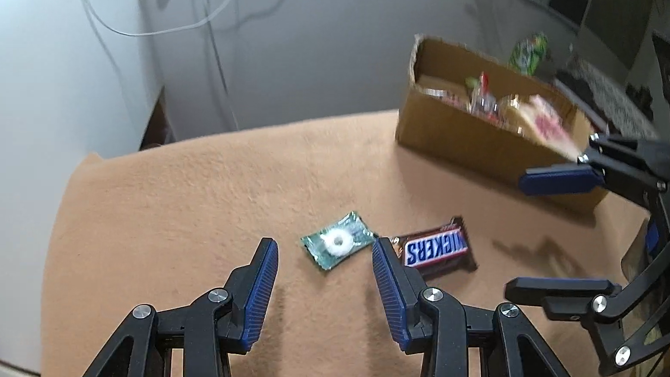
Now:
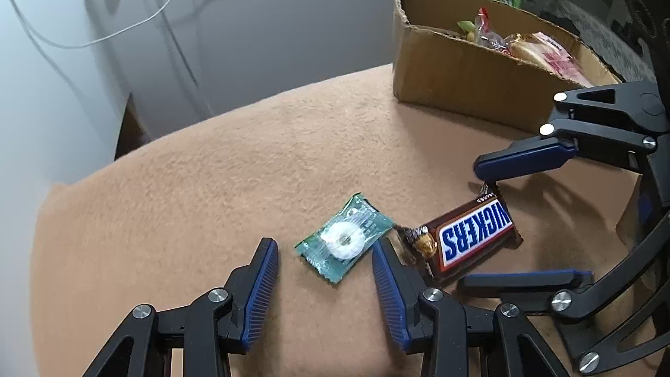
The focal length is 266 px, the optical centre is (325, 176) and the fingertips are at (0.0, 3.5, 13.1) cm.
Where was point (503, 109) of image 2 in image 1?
[482, 161]
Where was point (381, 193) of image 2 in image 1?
[370, 212]
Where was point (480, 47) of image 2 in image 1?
[467, 112]
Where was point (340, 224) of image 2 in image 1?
[337, 230]
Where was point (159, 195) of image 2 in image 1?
[196, 183]
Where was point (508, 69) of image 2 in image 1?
[489, 132]
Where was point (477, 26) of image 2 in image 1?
[478, 86]
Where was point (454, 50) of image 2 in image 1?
[446, 112]
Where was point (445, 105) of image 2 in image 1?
[435, 152]
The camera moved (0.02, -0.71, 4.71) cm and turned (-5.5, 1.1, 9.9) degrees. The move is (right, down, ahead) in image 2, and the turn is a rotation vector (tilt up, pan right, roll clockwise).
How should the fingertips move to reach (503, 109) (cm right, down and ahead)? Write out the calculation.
In image 1: (482, 161)
Lens distortion: too large to triangulate
Estimated depth ≈ 15.8 cm
Right of the camera ≈ 13.0 cm
Down from the camera ≈ -4.9 cm
From the fingertips = (right, down, depth) − fingertips = (13.0, -4.9, 15.8) − (0.0, 3.5, 13.1) = (13.0, -8.4, 2.7) cm
If I closed now, would that point be between the fingertips? no
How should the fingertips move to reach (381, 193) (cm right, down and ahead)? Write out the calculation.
In image 1: (370, 212)
Lens distortion: small
With the camera's turn undone = (370, 212) rotated by (5.5, -1.1, -9.9) degrees = (368, 179)
Parallax in y = 179 − 193 = -14 px
Pixels from centre = 179 − 176 = 3 px
Depth = (focal length × move down − pixels from centre × move ahead) / parallax = (266 × (-0.71) − 3 × 4.71) / (-14) = (-188.86 − 14.13) / (-14) = -202.99 / (-14) = 14.5 cm
Right of the camera = (x − centre x) × depth / focal length = (381 − 325) × 14.5 / 266 = 3.1 cm
Down from the camera = (y − centre y) × depth / focal length = (193 − 176) × 14.5 / 266 = 0.9 cm
From the fingertips = (right, down, depth) − fingertips = (3.1, 0.9, 14.5) − (0.0, 3.5, 13.1) = (3.1, -2.6, 1.4) cm
If I closed now, would that point be between the fingertips? no
